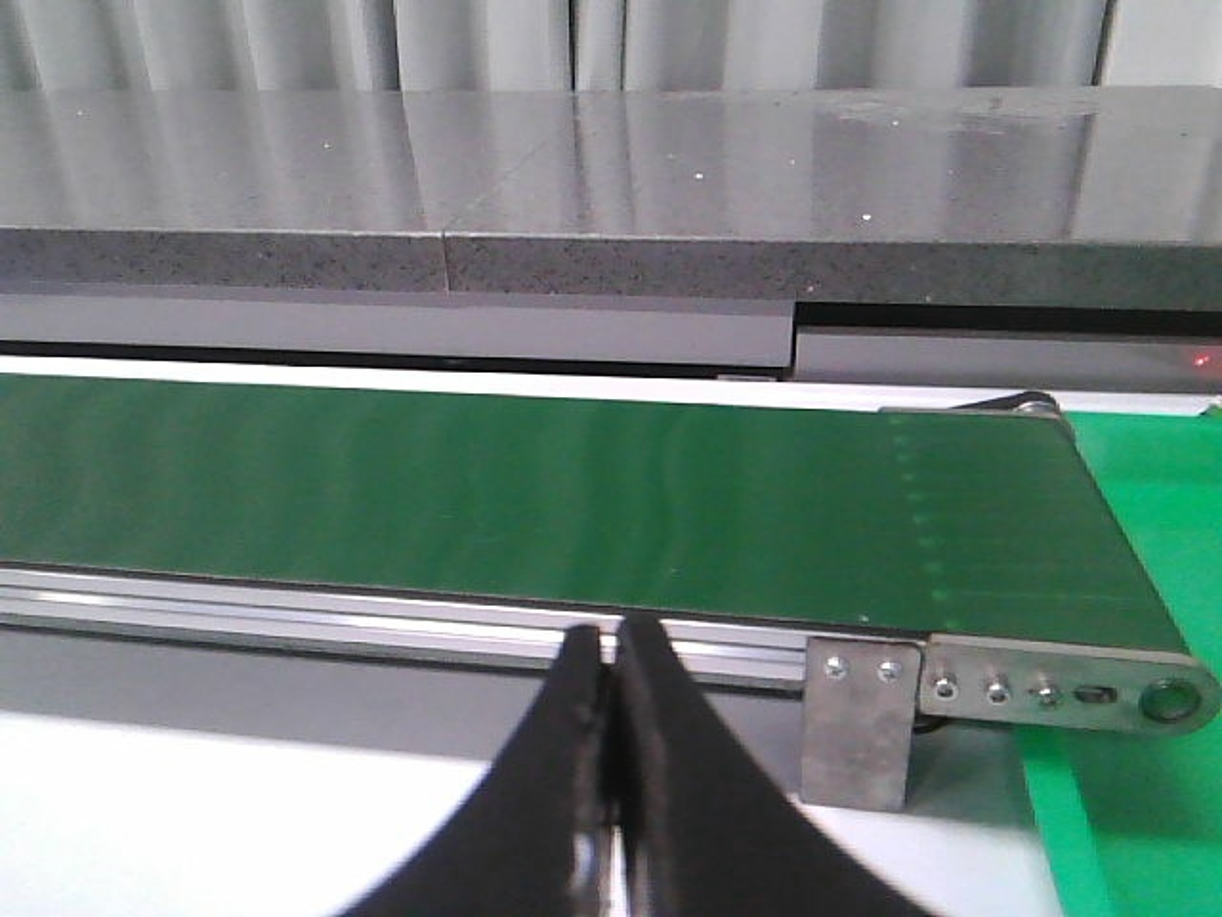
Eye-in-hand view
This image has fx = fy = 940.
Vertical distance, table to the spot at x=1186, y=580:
0.0cm
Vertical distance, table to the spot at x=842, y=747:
2.8cm
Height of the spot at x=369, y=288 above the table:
5.9cm
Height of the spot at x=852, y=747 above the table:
2.9cm
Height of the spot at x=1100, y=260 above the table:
8.6cm
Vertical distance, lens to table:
26.5cm
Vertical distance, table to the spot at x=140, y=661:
0.0cm
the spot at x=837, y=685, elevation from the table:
5.4cm
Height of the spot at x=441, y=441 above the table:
7.1cm
